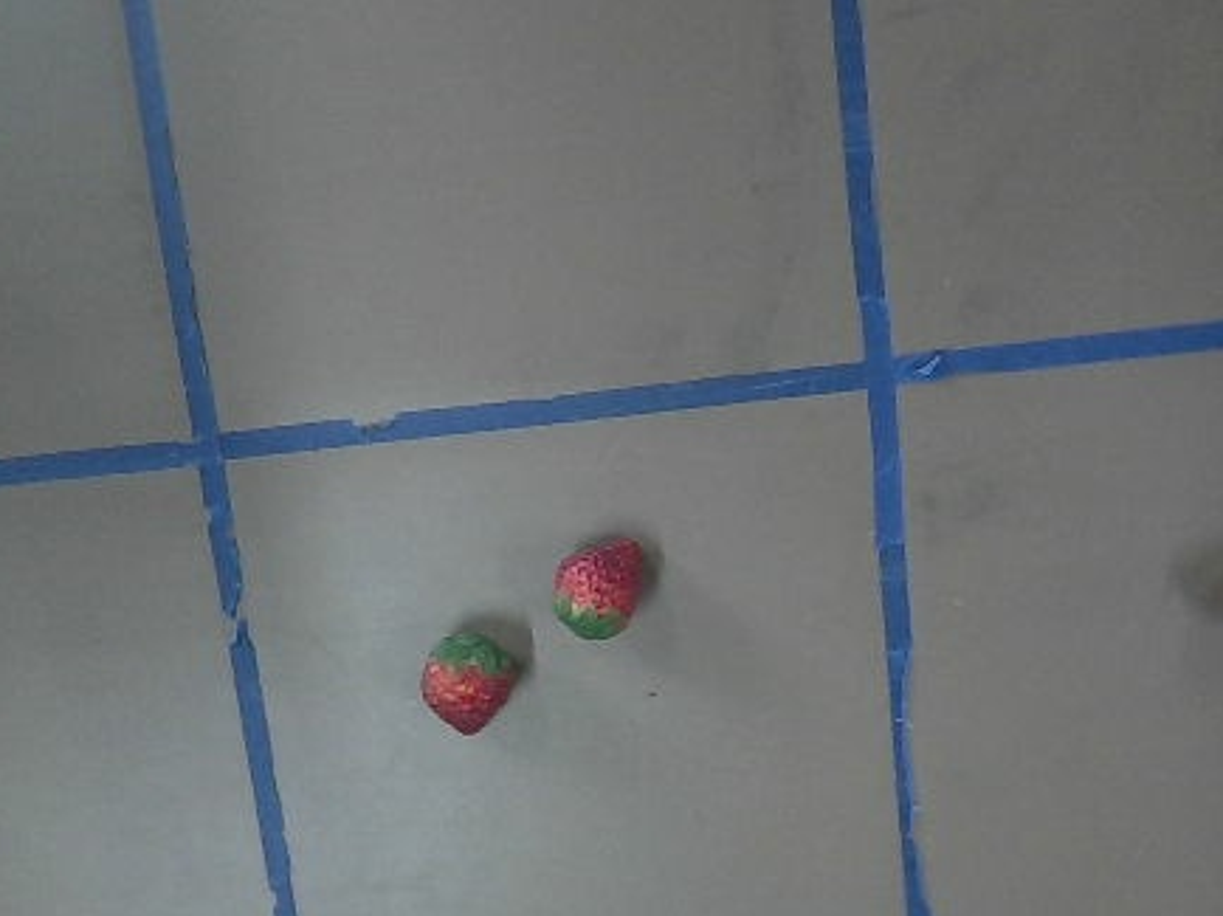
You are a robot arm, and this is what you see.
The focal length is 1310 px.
The small red strawberry located at column 469, row 675 is roughly 0.030 m across.
The small red strawberry located at column 469, row 675 appears at a camera distance of 0.459 m.
